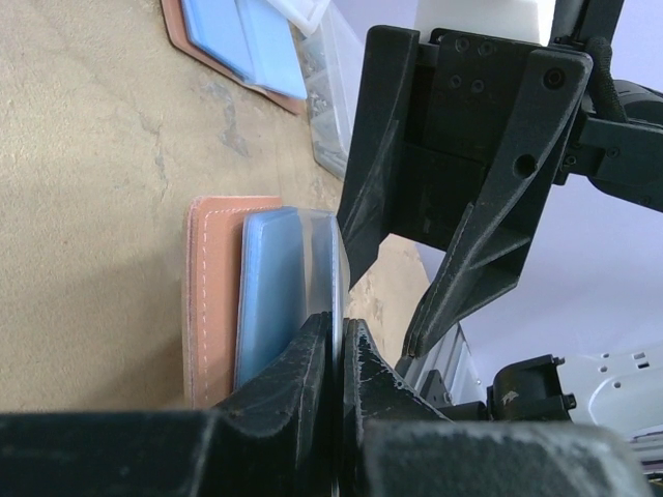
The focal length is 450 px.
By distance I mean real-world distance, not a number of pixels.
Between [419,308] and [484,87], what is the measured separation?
0.098 meters

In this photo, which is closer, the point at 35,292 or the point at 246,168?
the point at 35,292

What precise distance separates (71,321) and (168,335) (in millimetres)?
48

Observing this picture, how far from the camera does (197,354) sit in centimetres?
10.8

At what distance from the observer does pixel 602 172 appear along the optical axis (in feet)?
0.755

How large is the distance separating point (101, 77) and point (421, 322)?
207 mm

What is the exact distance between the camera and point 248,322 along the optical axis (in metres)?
0.114

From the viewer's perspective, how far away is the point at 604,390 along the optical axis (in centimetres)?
34.8

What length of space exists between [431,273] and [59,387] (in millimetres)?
574

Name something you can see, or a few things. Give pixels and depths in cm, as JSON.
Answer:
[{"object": "holder", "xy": [212, 295], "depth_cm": 11.1}]

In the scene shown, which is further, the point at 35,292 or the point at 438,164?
the point at 438,164

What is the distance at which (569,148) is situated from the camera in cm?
23.2

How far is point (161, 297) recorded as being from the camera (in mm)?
228

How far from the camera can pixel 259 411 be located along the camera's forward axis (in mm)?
73

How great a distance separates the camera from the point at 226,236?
0.115 metres

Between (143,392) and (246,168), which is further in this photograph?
(246,168)

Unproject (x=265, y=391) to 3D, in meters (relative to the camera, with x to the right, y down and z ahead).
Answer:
(-0.012, 0.027, 0.084)

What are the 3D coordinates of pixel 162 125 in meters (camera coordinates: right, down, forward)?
(-0.099, -0.072, 0.267)
